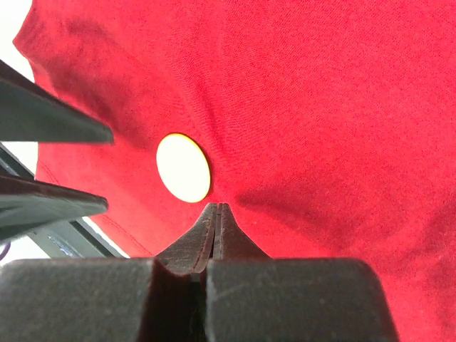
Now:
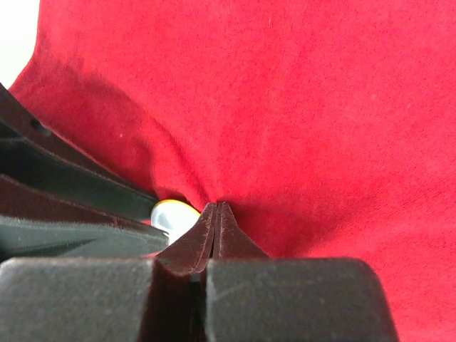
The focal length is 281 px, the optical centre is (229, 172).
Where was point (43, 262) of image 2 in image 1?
on the gripper
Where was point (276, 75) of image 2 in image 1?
out of view
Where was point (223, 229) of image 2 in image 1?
on the gripper
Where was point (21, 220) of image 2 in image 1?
out of view
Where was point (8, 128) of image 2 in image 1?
moved
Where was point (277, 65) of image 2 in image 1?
out of view
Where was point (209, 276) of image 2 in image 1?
on the gripper
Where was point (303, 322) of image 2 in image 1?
on the gripper
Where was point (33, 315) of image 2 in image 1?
on the gripper
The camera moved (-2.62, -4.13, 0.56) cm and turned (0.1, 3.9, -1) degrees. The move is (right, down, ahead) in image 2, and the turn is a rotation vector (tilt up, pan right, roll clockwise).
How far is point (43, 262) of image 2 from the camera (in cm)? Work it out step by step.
Match in image 1: it moves with the camera, so can't triangulate
Depth ≈ 3.4 cm
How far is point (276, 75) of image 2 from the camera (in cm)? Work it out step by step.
Match in image 1: out of view, so can't triangulate
Depth ≈ 10.7 cm
